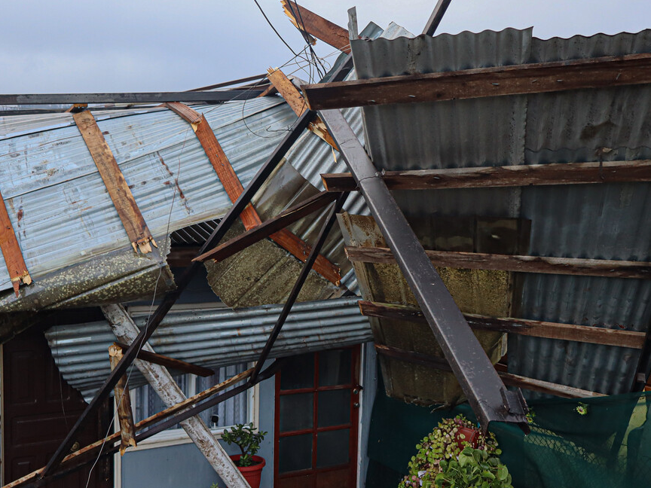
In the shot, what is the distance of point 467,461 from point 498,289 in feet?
4.70

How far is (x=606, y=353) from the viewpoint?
12.1 ft

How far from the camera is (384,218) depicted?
8.10ft

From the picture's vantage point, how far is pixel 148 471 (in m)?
6.05

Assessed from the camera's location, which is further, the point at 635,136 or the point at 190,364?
the point at 190,364

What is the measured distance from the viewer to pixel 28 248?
176 inches

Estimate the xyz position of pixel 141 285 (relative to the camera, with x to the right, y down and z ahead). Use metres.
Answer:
(-1.29, 0.29, 4.54)

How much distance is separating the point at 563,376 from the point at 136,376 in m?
3.16

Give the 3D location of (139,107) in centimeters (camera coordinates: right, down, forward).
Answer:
(-184, -135, 652)

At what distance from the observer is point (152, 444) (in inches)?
237

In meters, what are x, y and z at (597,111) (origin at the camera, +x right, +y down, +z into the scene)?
(1.10, -0.53, 2.69)

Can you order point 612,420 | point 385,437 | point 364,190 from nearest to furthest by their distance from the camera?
point 364,190, point 612,420, point 385,437

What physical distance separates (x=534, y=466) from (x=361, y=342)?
6.07 ft

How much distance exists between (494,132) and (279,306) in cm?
295

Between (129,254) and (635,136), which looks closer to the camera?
(635,136)

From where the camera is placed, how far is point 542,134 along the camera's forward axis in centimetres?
285

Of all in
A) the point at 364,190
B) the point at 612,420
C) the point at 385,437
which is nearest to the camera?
the point at 364,190

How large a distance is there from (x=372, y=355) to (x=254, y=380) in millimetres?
2163

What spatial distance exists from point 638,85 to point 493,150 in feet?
2.18

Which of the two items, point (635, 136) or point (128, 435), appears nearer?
point (635, 136)

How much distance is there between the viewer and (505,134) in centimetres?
292

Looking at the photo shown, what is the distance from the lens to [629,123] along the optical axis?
2.68 meters

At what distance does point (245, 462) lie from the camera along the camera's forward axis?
6155 mm
